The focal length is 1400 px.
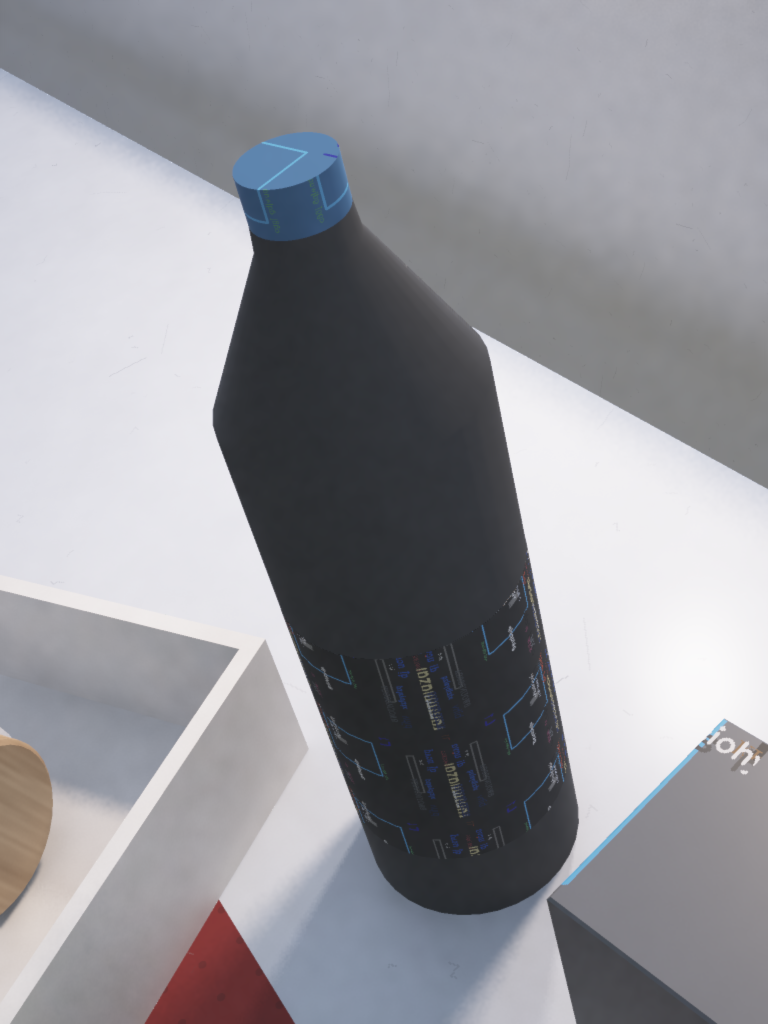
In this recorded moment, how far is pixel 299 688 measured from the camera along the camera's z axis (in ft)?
2.17

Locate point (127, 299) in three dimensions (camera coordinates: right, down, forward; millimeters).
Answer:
(-174, -144, 950)

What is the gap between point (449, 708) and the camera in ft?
1.54

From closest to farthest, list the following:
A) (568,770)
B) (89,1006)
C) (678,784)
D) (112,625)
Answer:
(678,784)
(89,1006)
(568,770)
(112,625)

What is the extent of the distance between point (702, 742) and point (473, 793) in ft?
0.52

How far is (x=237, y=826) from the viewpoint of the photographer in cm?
58.8

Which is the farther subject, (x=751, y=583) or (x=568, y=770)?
(x=751, y=583)

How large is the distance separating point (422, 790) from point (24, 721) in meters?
0.26

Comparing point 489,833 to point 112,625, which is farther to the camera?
point 112,625

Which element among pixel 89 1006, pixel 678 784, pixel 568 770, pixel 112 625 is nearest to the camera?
pixel 678 784

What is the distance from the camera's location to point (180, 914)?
55.9cm

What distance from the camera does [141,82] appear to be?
4.155 feet

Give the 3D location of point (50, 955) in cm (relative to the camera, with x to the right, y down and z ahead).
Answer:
(-11.7, 15.5, 49.1)

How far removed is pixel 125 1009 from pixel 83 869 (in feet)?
0.28

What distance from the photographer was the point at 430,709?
46.9 centimetres

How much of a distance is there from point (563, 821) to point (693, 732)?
8.1 centimetres

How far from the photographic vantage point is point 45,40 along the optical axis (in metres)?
1.41

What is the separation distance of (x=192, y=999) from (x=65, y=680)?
0.18m

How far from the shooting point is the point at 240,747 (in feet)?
1.90

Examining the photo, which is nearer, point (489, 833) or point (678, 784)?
point (678, 784)

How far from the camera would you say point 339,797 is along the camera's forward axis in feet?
2.00

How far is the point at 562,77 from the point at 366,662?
44.6 centimetres

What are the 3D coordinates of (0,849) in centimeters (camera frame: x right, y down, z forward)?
(-15.9, 14.0, 58.0)
